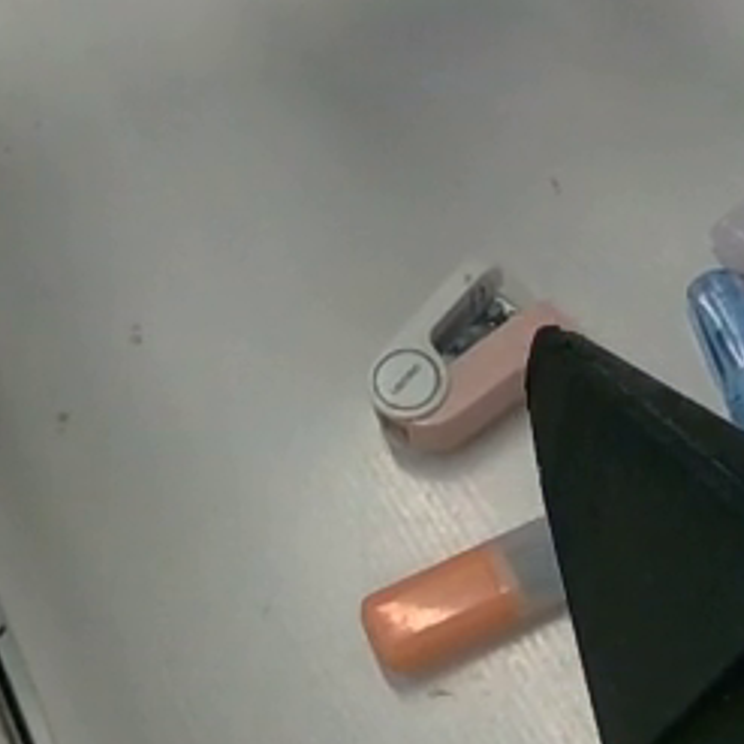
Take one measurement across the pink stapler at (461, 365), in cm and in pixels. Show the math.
Physical size ≈ 6.1 cm
Edges: (400, 439), (519, 298)
Apparent size = √((519 − 400)² + (439 − 298)²) = 185 px
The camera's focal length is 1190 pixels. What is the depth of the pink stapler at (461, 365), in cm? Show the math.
Depth = focal length × physical size / apparent size = 1190 × 6.1 / 185 = 39.2 cm
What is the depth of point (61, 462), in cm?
41.6
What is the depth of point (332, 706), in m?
0.346
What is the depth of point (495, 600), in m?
0.334
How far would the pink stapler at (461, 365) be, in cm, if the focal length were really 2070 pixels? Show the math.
Depth = focal length × physical size / apparent size = 2070 × 6.1 / 185 = 68.3 cm
